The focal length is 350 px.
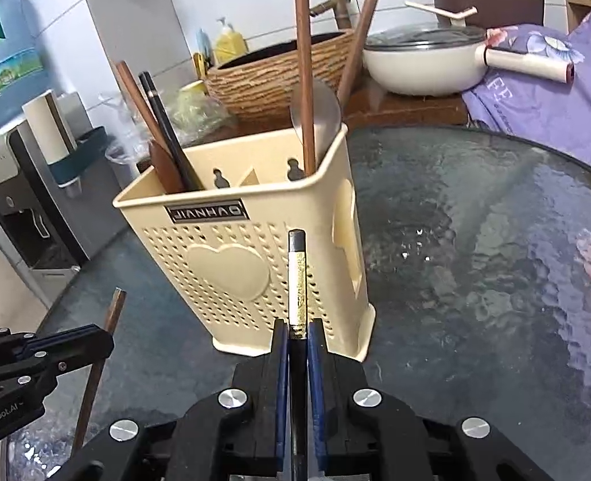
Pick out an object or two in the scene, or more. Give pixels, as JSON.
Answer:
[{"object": "gold band", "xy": [296, 281]}]

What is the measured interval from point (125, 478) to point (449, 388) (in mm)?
216

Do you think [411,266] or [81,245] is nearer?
[411,266]

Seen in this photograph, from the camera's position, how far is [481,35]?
1.786ft

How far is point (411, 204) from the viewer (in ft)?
1.270

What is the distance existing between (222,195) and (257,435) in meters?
0.121

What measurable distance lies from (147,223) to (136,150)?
742 millimetres

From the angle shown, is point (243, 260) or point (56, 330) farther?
point (56, 330)

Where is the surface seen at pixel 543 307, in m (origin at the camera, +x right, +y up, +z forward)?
(0.199, -0.054, 0.228)

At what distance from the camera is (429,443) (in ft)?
0.221

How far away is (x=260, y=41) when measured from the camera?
101.7 cm

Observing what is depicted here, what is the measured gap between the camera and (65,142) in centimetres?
69.3

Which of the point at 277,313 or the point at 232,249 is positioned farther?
the point at 277,313

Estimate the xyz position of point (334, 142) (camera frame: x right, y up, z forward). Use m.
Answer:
(0.020, 0.050, 0.176)

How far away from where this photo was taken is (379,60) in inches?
24.70

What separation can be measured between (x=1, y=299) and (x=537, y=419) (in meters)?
1.282

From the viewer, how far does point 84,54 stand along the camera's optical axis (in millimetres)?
728

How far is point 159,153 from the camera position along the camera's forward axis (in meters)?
0.234
